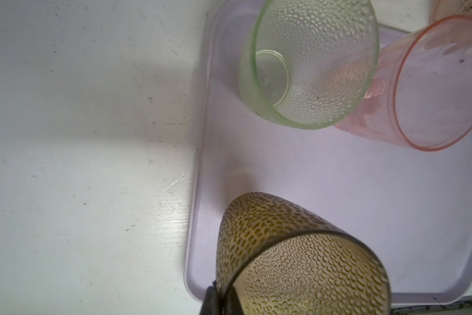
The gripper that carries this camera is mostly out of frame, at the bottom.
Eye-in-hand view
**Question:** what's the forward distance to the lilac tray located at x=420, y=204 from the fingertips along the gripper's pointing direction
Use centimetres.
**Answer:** 13.9 cm

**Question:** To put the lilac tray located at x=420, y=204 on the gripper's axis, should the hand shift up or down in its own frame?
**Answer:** down

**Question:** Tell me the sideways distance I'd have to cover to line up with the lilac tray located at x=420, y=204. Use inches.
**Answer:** right: 9.4 in

